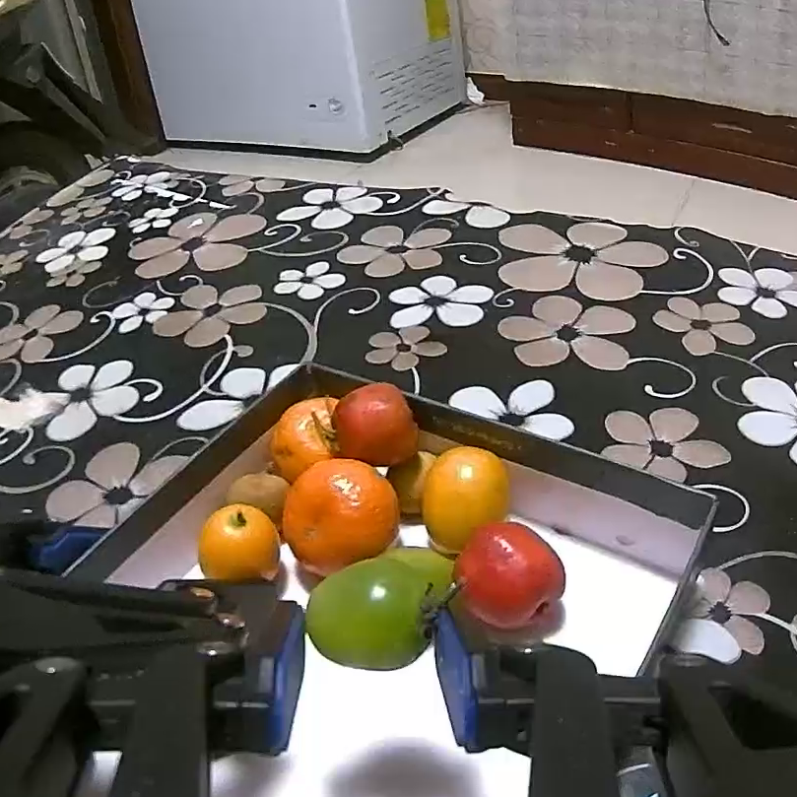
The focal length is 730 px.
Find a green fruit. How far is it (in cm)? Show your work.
Pixel: (367, 617)
Opposite edges: (366, 668), (368, 559)
Span in the image = √((368 - 366)² + (668 - 559)²) = 109 px
Physical span ≈ 2.2 cm
Distance = focal length · physical span / span in the image = 730 · 2.2 / 109 = 14.7 cm
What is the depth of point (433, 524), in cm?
25.1
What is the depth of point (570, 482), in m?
0.248
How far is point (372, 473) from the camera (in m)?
0.252
